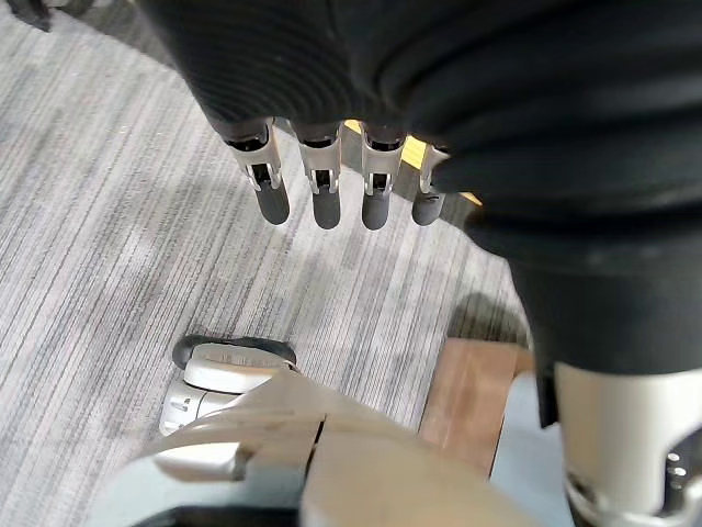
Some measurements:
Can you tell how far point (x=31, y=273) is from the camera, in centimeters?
Around 44.7 cm.
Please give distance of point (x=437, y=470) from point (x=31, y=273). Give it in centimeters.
The distance is about 58.7 cm.
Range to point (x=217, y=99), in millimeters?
The depth is 79 mm.
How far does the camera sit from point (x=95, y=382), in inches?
Depth: 18.3 in.
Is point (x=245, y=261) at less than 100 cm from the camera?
yep
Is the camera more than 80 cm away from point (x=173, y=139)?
nope
